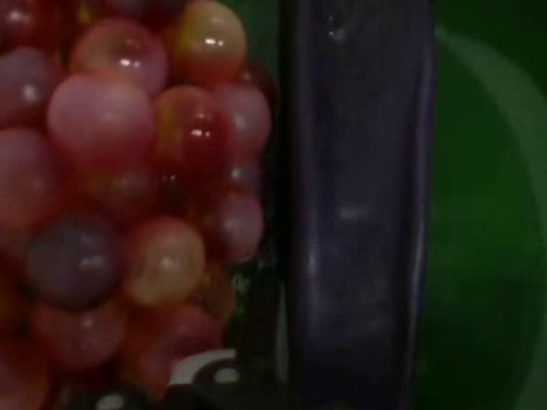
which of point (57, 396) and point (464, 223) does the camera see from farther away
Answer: I think point (464, 223).
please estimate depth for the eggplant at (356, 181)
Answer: 206 mm from the camera.
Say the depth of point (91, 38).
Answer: I'd estimate 189 mm.
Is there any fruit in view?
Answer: Yes, there is a bunch of round fruit on the left.
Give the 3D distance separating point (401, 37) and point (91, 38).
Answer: The distance is about 73 mm.
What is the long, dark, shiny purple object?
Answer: It looks like an eggplant.
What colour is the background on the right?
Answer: The background on the right is green.
